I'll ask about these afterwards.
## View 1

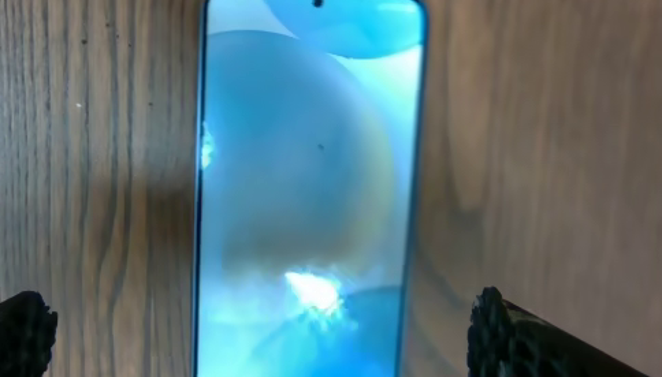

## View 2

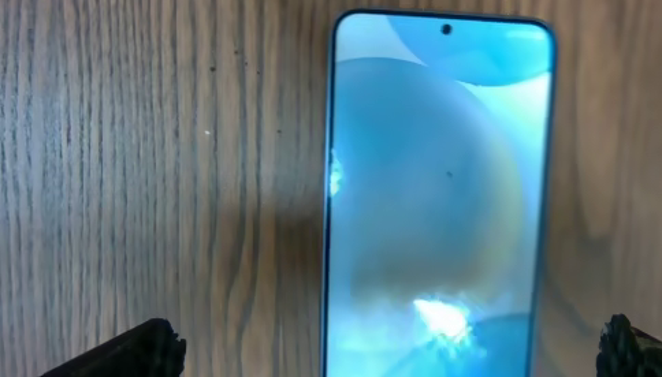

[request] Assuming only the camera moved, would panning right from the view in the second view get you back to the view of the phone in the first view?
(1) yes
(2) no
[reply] (1) yes
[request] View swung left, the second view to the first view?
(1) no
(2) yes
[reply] (1) no
